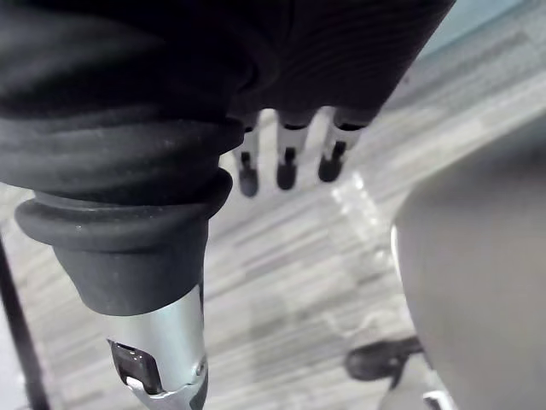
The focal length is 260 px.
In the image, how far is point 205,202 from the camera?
0.064 m

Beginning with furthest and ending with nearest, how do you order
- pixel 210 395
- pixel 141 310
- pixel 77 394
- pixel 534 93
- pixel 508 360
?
pixel 77 394 → pixel 210 395 → pixel 534 93 → pixel 508 360 → pixel 141 310

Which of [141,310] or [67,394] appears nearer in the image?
[141,310]

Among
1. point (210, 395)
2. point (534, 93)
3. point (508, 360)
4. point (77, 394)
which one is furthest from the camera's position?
point (77, 394)

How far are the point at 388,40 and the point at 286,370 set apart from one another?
63.6 centimetres

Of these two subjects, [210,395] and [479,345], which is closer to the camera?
[479,345]

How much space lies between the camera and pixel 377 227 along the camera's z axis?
52.4cm

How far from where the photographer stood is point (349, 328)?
0.534 meters

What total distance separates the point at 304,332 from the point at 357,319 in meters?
0.116

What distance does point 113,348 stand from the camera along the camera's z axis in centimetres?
7.7

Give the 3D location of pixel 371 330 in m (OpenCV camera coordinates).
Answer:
(0.212, 0.231, 0.520)

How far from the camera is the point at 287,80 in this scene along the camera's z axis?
0.081m

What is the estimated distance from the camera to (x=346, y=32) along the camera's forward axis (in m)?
0.063

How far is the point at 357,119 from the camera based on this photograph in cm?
11.3

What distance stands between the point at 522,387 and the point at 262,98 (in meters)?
0.224

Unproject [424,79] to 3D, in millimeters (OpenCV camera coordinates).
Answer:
(305, -260, 499)

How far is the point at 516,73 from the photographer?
0.450 metres

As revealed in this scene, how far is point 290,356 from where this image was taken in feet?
1.871

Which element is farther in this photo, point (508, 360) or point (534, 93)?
point (534, 93)

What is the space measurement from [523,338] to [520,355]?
11 mm

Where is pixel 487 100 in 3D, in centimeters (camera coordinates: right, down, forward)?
(40.0, -20.7, 46.4)

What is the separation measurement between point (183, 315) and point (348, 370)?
1.871 feet

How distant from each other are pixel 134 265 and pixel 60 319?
3.483 feet
